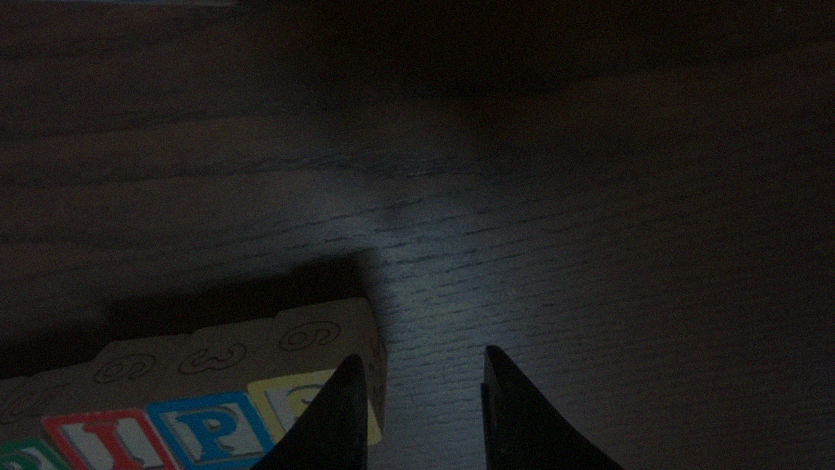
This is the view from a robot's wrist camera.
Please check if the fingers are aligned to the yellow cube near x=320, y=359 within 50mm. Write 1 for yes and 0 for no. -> 1
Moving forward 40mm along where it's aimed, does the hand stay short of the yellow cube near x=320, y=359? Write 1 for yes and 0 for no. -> 0
